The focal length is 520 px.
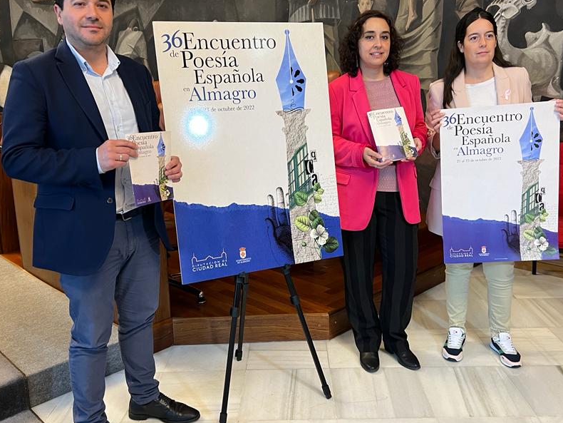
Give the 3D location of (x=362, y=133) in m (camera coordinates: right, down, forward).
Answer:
(0.36, -0.35, 2.33)

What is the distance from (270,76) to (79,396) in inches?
53.5

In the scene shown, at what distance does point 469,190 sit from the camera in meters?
2.37

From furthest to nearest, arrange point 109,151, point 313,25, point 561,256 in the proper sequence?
1. point 561,256
2. point 313,25
3. point 109,151

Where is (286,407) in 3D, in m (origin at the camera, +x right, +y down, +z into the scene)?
(0.02, 0.85, 2.29)

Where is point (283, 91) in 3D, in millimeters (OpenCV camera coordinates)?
(7, -470, 2024)

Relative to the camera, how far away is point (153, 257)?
1984mm

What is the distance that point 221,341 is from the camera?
2.90 meters

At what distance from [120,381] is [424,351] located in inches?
61.0

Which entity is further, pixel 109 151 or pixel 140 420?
pixel 140 420

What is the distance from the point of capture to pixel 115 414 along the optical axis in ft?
7.46

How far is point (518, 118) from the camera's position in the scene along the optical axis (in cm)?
231

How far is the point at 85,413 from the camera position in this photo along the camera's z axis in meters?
1.88

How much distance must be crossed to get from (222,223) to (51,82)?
2.52 feet

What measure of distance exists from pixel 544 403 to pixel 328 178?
1.36 meters

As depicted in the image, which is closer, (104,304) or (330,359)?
(104,304)

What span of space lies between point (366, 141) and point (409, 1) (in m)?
2.64

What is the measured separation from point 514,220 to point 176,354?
1818mm

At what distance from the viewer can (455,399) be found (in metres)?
2.33

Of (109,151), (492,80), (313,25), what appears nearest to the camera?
(109,151)

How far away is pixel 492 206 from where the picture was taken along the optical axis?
2383 mm

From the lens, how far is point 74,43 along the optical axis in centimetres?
167
